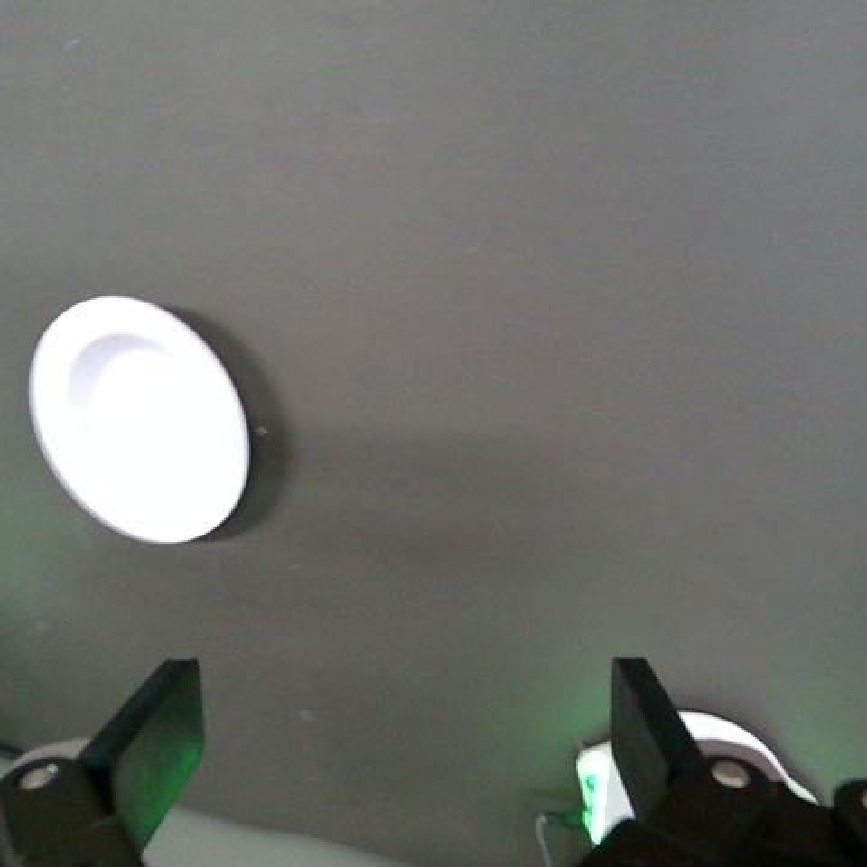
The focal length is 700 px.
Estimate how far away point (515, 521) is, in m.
0.549
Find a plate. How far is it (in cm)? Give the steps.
Pixel: (138, 414)
Edge pixels: (80, 303), (197, 537)
Size in the image = √((197 - 80)² + (537 - 303)²) = 262 px
Actual size ≈ 22.0 cm
Depth = focal length · actual size / size in the image = 700 · 22.0 / 262 = 58.8 cm
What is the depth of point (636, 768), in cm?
12.9
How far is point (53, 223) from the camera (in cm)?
59.8
